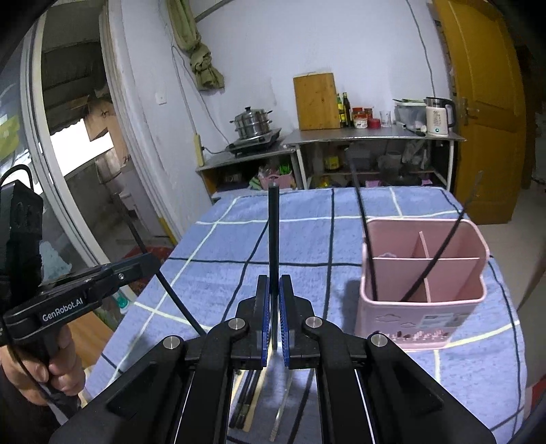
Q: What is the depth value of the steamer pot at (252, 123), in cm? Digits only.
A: 127.8
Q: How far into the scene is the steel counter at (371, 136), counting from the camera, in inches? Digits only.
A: 39.7
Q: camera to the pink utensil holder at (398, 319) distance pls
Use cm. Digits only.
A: 17.1
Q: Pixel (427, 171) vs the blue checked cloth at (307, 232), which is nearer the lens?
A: blue checked cloth at (307, 232)
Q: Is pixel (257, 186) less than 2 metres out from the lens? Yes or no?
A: yes
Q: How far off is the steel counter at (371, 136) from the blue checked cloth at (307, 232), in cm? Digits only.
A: 91.3
